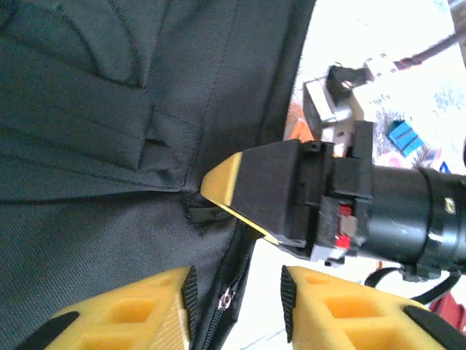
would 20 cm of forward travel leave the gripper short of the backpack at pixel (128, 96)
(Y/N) N
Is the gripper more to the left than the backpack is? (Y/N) N
